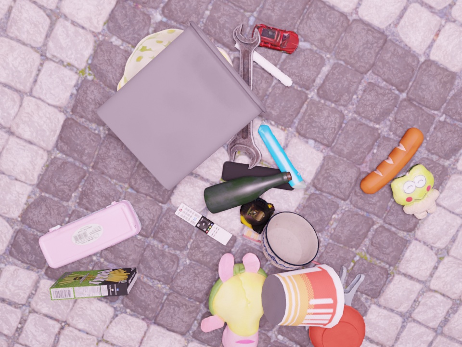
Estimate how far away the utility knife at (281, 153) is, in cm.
88.1
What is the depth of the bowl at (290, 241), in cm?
88.4
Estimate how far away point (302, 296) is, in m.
0.807
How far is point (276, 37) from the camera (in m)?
0.824
